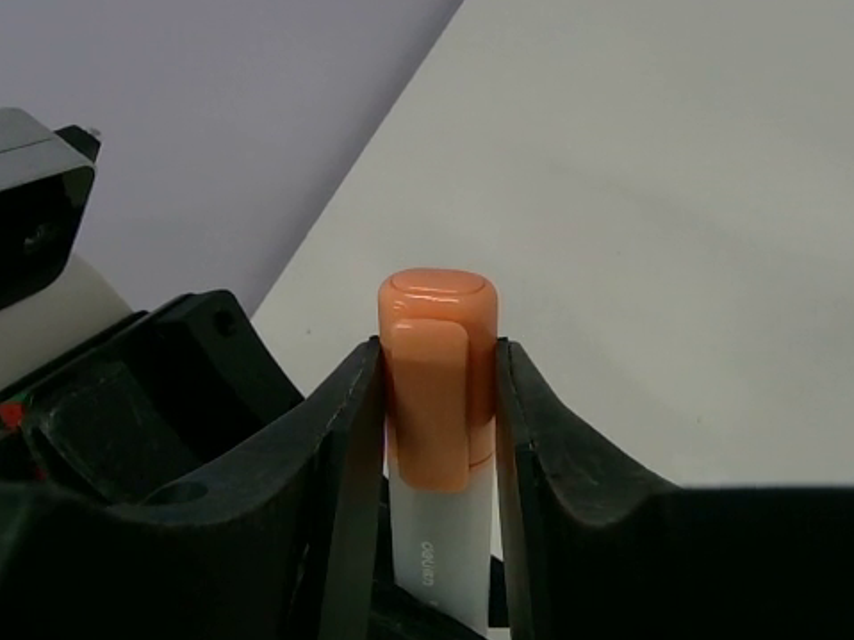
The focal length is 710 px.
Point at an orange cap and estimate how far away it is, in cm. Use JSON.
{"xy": [437, 311], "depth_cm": 13.4}
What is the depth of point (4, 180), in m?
0.141
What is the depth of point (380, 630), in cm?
16.2
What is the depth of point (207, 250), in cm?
61.3
